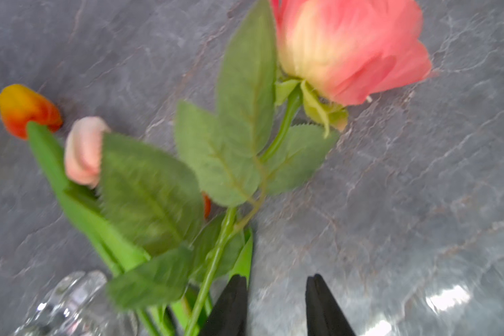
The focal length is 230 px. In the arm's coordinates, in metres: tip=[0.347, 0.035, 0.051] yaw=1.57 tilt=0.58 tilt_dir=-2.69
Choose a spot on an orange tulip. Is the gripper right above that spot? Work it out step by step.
Orange tulip: pixel (24, 106)
Spot straight below the gripper: (294, 256)
Gap right in the picture ≈ -0.197 m
Gap up in the picture ≈ 0.090 m
Picture right, in the arm's axes = (cos(yaw), sin(yaw)) = (cos(1.57), sin(1.57)) = (0.001, 1.000)
Picture up, in the arm's axes = (-sin(yaw), cos(yaw)) = (-1.000, 0.001)
Move = gap right × picture right + gap up × picture up = -0.197 × (0.001, 1.000) + 0.090 × (-1.000, 0.001) = (-0.090, -0.197) m
Target = tip + move = (0.347, 0.035) + (-0.090, -0.197) = (0.257, -0.162) m
Distance to move = √((-0.090)² + (-0.197)²) = 0.217 m
Lined up (within 0.02 m)? 0.217 ≥ 0.02, so no
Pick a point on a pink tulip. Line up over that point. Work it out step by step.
Pink tulip: pixel (82, 154)
Spot straight below the gripper: (294, 256)
Gap right in the picture ≈ -0.131 m
Gap up in the picture ≈ 0.056 m
Picture right, in the arm's axes = (cos(yaw), sin(yaw)) = (cos(1.57), sin(1.57)) = (0.001, 1.000)
Picture up, in the arm's axes = (-sin(yaw), cos(yaw)) = (-1.000, 0.001)
Move = gap right × picture right + gap up × picture up = -0.131 × (0.001, 1.000) + 0.056 × (-1.000, 0.001) = (-0.056, -0.131) m
Target = tip + move = (0.347, 0.035) + (-0.056, -0.131) = (0.291, -0.096) m
Distance to move = √((-0.056)² + (-0.131)²) = 0.142 m
Lined up to begin with (within 0.02 m)? 0.142 ≥ 0.02, so no
